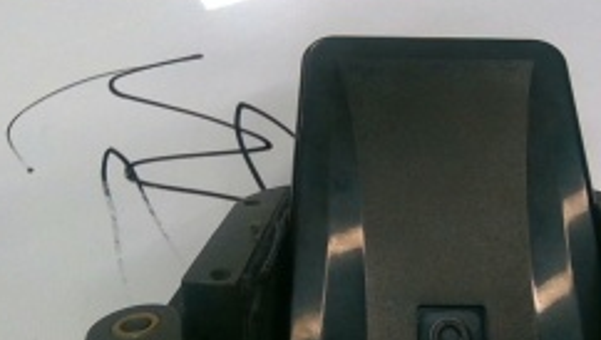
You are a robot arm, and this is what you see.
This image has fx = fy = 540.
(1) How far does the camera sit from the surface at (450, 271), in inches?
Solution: 3.0 inches
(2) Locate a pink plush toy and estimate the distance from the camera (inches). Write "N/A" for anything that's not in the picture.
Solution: N/A
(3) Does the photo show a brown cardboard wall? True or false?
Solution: false
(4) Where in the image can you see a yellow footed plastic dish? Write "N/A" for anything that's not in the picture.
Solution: N/A
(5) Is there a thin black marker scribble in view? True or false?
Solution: true
